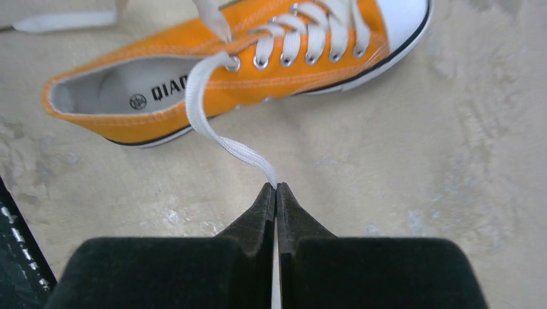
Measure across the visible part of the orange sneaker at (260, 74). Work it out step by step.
Actual span ≈ 19.6 cm
Edge pixels: (64, 74), (380, 74)
Apparent span = 380 − 64 = 316 px
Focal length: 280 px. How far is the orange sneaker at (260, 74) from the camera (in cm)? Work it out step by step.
Distance = focal length × actual span / apparent span = 280 × 19.6 / 316 = 17.4 cm
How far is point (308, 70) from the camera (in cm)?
17.7
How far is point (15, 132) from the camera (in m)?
0.209
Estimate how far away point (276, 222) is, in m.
0.100
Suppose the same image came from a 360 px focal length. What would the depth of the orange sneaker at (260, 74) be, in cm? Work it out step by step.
Distance = focal length × actual span / apparent span = 360 × 19.6 / 316 = 22.3 cm
